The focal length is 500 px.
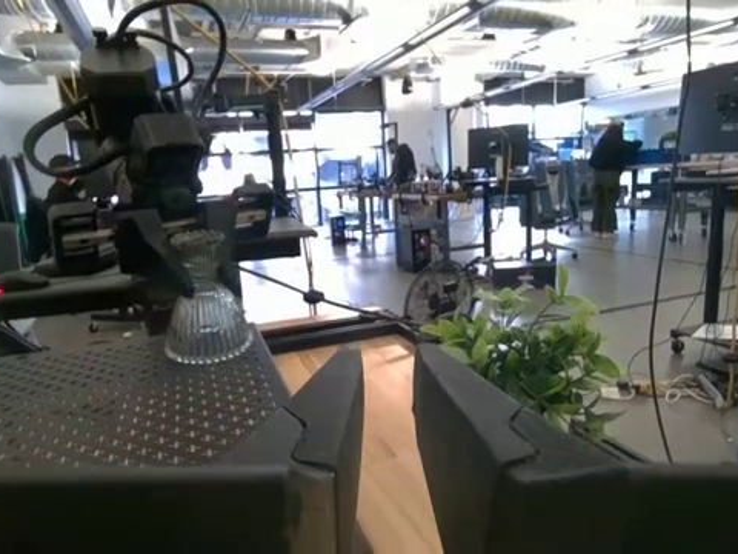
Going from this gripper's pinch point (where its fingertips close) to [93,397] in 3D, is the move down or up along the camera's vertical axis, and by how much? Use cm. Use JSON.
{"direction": "down", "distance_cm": 5.9}

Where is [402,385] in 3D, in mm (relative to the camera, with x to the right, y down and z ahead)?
(42, 140, 646)

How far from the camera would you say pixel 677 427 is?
85.11 inches

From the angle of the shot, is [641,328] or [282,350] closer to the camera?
[282,350]

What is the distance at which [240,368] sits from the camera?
0.35 meters

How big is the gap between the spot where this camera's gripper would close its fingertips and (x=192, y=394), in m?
0.24

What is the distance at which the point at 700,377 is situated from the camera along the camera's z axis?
2.58m

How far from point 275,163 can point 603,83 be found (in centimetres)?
547.0

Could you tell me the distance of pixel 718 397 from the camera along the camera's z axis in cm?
235.9

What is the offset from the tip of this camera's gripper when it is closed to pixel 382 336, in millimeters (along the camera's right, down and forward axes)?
(16, 80, 733)

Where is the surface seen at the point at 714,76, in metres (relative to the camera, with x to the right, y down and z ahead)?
(1.707, -0.995, 2.560)

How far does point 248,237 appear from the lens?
461 millimetres

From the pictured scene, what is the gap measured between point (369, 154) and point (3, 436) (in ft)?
19.24

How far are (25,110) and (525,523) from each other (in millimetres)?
6841

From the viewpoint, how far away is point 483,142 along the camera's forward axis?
196.80 inches

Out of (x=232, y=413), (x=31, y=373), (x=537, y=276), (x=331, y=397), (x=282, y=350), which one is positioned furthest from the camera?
(x=537, y=276)

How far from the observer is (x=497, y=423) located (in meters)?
0.07

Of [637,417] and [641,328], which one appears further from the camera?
[641,328]

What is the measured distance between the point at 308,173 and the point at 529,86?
275.9cm

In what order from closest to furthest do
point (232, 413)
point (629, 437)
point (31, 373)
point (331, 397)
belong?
point (331, 397), point (232, 413), point (31, 373), point (629, 437)

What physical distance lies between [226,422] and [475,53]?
6.33 meters

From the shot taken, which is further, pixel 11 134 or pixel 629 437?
pixel 11 134

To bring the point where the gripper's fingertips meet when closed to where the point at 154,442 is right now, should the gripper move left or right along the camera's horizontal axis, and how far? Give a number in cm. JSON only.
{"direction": "left", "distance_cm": 11.8}

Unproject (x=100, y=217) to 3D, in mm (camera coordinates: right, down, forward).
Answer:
(-207, -46, 373)

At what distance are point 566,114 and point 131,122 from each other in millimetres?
6254

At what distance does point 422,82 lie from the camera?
19.504ft

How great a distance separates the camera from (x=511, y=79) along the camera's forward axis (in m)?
5.91
